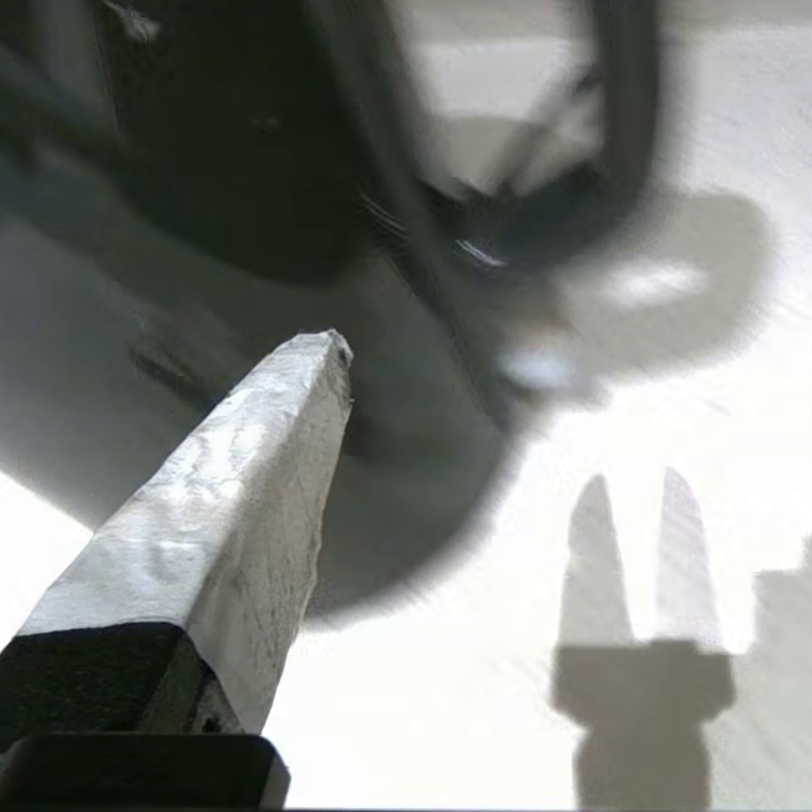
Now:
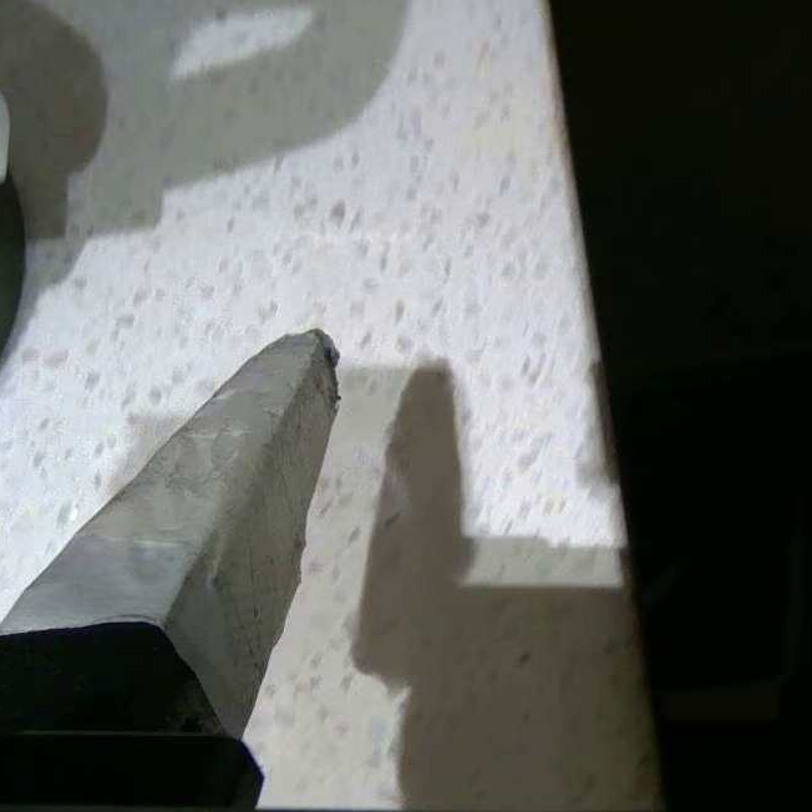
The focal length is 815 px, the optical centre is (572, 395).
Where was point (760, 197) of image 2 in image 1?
out of view
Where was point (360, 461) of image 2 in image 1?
[743, 587]
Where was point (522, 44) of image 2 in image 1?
out of view
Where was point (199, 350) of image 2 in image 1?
[632, 496]
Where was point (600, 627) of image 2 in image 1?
out of view
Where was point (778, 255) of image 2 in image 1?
out of view
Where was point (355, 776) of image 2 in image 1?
[742, 803]
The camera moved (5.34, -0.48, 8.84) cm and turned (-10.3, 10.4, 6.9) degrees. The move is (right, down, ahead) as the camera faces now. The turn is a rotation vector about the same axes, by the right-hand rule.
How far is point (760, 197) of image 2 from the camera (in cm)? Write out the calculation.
In image 1: out of view, so can't triangulate
Depth ≈ 18.8 cm
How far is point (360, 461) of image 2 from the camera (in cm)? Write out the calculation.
In image 1: (743, 587)
Lens distortion: small
With the camera's turn undone = (743, 587) rotated by (10.3, -10.4, -6.9) degrees = (602, 422)
Shift in x = 602 - 360 = 242 px
Pixels from centre = 602 - 572 = 30 px
Depth = (focal length · move right - pixels from centre · move ahead) / shift = (815 · 5.34 - 30 · 8.84) / 242 = (4352.1 - 265.2) / 242 = 4086.9 / 242 = 16.9 cm
